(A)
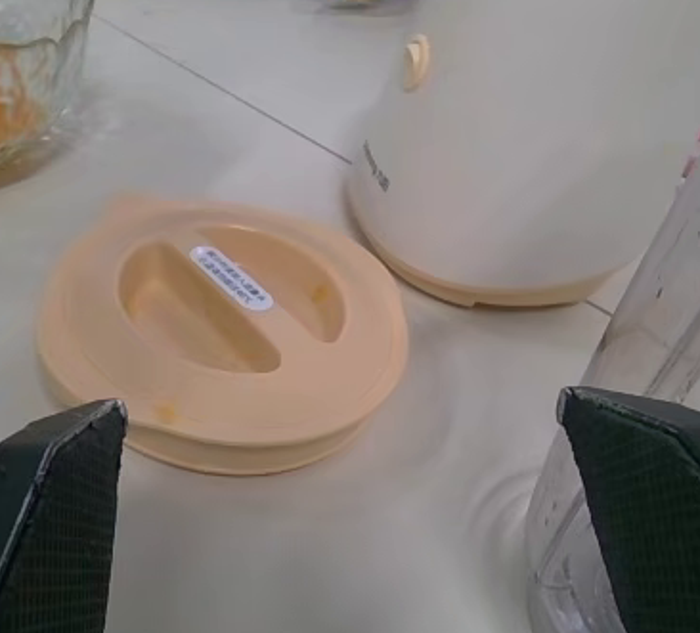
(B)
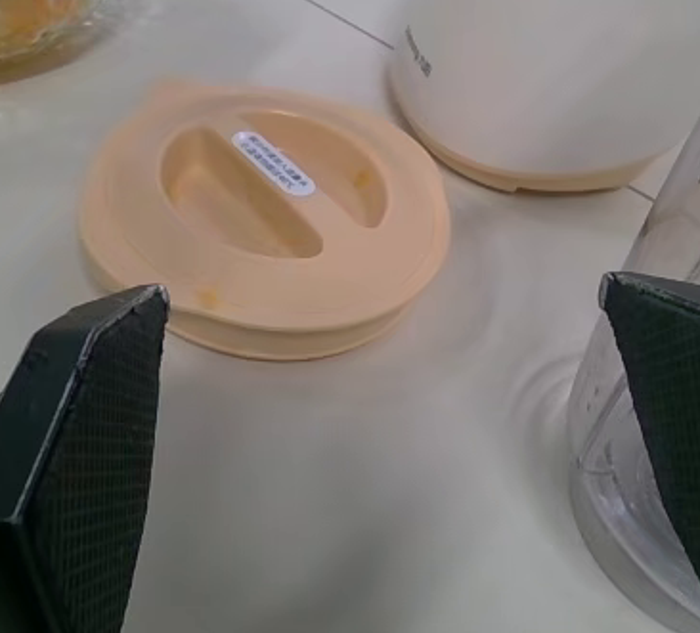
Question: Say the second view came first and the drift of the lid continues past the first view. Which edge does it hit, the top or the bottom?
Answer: The bottom.

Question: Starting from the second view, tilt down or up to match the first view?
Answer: Up.

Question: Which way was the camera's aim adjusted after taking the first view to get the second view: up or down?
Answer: Down.

